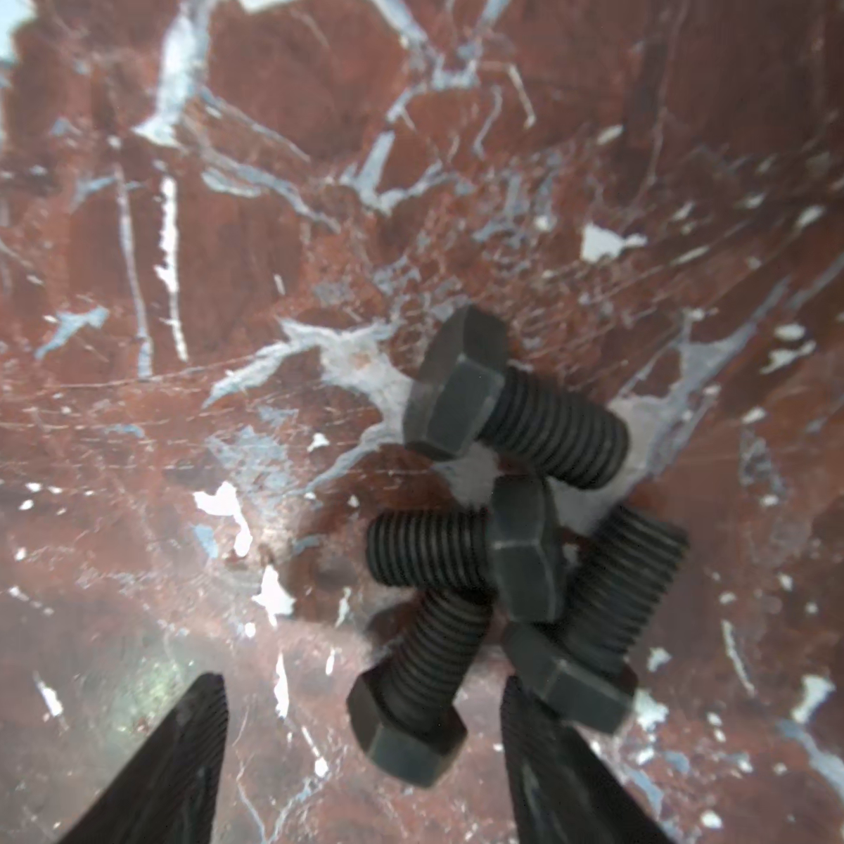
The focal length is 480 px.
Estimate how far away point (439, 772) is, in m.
0.089
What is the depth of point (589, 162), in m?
0.076
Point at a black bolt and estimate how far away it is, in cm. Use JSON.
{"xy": [490, 549], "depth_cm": 7.6}
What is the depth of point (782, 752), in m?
0.094
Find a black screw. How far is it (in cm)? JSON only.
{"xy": [406, 719], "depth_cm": 9.0}
